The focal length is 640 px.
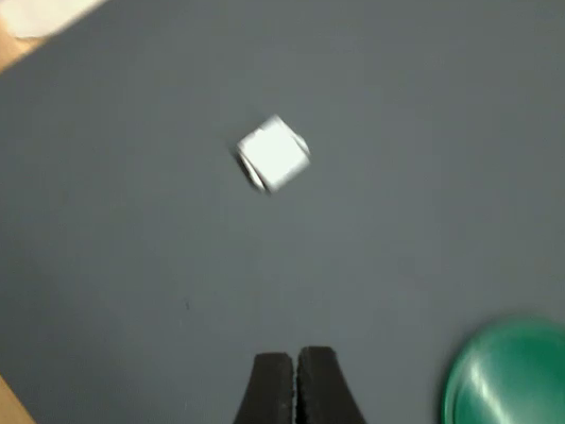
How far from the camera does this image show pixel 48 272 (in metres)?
0.293

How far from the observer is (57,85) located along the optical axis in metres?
0.311

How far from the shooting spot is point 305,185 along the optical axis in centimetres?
32.3

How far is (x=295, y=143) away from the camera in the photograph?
32.1cm

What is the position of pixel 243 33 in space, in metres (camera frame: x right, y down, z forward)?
(-0.020, -0.092, 0.334)

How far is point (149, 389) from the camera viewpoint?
0.292 m

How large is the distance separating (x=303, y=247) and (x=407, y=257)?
53 mm

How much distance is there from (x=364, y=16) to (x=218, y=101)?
0.092m

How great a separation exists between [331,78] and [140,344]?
165mm

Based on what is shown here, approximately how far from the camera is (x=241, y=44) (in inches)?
13.10

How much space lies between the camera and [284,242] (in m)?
0.316

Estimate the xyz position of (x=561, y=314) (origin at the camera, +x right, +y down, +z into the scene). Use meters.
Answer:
(0.140, 0.051, 0.330)

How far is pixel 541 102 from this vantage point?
352 millimetres

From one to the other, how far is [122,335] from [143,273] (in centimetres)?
3.0

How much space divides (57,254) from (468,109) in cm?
22.0

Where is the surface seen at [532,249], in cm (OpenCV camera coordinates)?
(12.7, 1.9, 33.4)

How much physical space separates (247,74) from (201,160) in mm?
52

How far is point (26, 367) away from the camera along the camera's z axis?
28.3 centimetres
